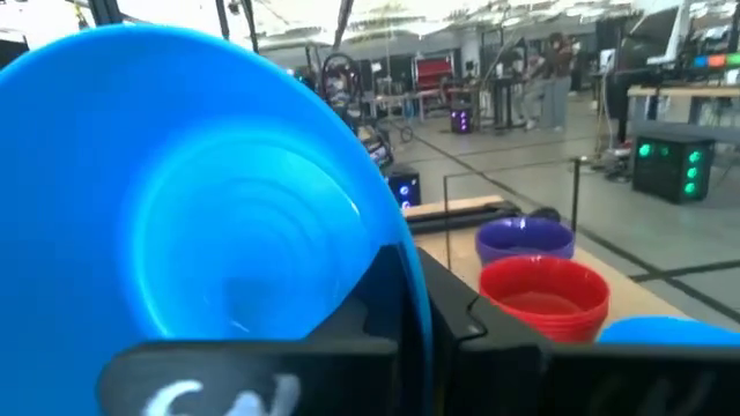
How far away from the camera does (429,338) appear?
7.8 cm

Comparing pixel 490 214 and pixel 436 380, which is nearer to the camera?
pixel 436 380

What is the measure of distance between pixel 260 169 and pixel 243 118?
1.9 cm

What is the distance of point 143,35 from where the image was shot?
97 mm

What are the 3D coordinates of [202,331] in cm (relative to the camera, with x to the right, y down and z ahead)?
(-7.3, 5.0, 15.8)

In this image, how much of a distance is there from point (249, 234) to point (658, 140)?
12.106 feet

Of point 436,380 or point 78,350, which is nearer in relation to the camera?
point 436,380

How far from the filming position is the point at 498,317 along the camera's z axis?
6.6cm

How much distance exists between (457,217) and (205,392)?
89.6 centimetres

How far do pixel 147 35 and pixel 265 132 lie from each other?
0.047 m

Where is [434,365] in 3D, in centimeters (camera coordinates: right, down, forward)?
(1.2, 3.1, 7.7)

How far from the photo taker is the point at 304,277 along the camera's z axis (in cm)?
15.0

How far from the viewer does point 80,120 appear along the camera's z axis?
121mm

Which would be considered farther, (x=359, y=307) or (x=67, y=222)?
(x=67, y=222)

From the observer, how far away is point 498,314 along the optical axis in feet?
0.219

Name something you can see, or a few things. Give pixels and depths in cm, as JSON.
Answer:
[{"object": "blue bowl", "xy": [209, 208], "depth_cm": 14.9}]

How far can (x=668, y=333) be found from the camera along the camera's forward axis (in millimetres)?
323

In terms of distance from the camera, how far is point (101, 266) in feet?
0.482
